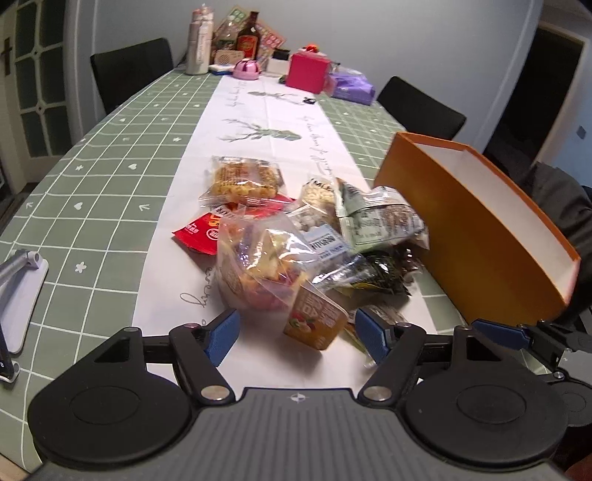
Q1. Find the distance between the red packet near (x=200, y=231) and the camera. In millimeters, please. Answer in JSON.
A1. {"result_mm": 269}

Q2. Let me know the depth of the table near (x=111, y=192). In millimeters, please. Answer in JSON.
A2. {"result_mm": 296}

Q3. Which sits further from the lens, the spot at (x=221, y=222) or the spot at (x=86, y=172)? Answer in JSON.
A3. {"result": "spot at (x=86, y=172)"}

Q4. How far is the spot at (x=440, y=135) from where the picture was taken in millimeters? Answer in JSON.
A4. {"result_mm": 723}

